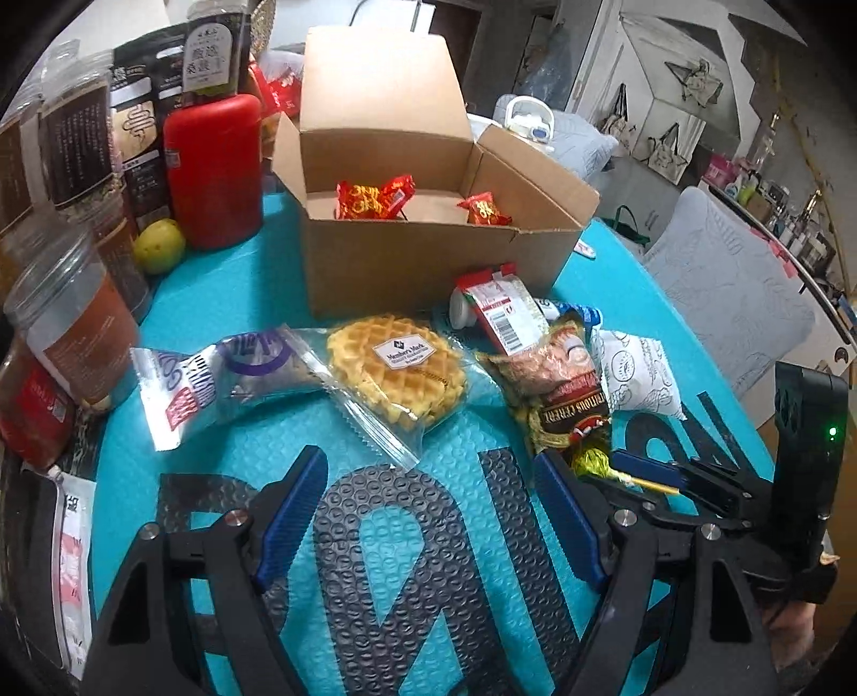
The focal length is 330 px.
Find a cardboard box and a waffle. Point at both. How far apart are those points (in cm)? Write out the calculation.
Cardboard box: at (382, 112), depth ~ 32.3 cm
Waffle: at (423, 392), depth ~ 18.0 cm
Gap across the image ~ 33.6 cm
Depth gap = 32.3 - 18.0 = 14.3 cm
Distance = sqrt(gap across the image**2 + depth gap**2) = sqrt(33.6**2 + 14.3**2) = 36.5 cm
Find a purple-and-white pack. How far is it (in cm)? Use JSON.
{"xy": [207, 387], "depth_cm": 13.2}
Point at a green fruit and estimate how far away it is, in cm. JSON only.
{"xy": [159, 250], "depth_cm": 21.8}
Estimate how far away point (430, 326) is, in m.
0.259
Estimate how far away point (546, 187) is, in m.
0.291
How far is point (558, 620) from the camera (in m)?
0.132
